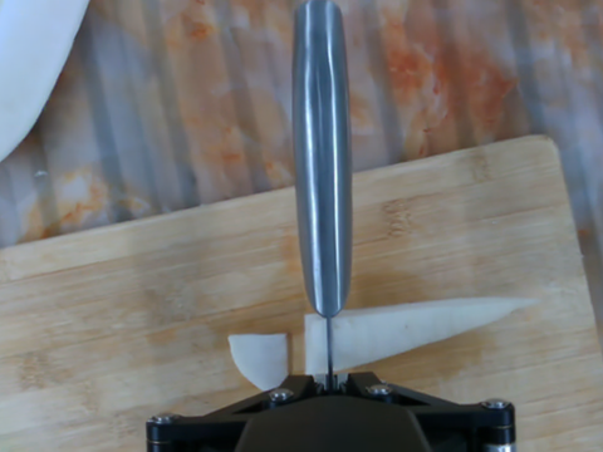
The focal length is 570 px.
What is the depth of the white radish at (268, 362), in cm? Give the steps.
Actual size ≈ 2.8 cm
Endpoints: (235, 362), (288, 362)
Apparent size = 288 - 235 = 53 px
Depth = focal length × actual size / apparent size = 570 × 2.8 / 53 = 30.1 cm
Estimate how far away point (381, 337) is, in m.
0.264
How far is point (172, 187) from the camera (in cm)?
32.6
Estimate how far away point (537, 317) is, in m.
0.308
